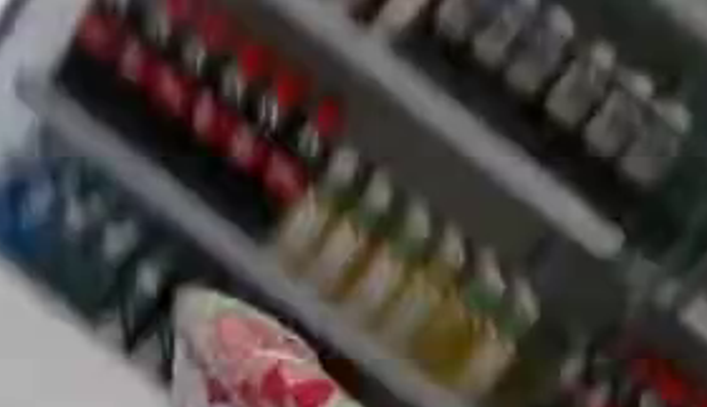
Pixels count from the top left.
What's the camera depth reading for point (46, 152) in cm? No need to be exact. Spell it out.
one hundred forty-three centimetres
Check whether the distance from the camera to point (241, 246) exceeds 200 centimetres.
no
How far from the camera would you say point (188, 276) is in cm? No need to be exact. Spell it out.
one hundred forty-four centimetres
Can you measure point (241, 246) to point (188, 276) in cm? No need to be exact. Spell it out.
twenty-three centimetres
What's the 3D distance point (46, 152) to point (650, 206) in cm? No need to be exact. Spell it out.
one hundred centimetres
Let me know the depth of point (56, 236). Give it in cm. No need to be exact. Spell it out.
one hundred twenty-seven centimetres
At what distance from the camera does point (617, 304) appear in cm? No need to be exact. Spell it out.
one hundred twenty-two centimetres
